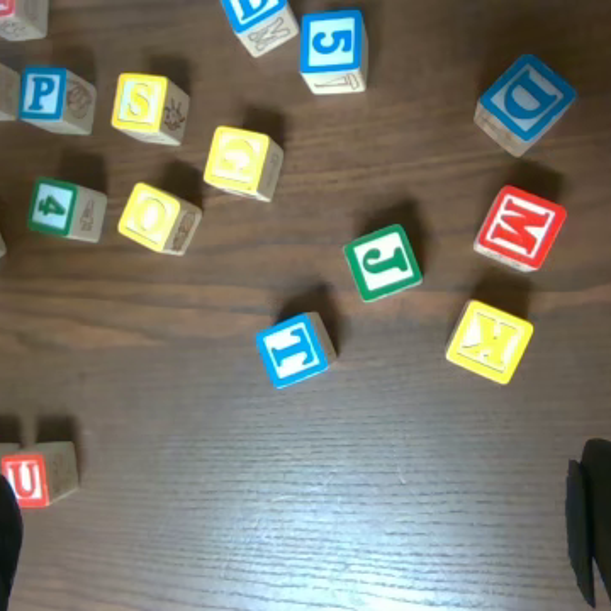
If this photo were flipped top-to-bottom, on which side of centre would the yellow-faced block located at (493, 333) be: left or right? Answer: Right
If the robot kept only the right half of the image, would the yellow-faced block located at (493, 333) still be visible? Answer: Yes
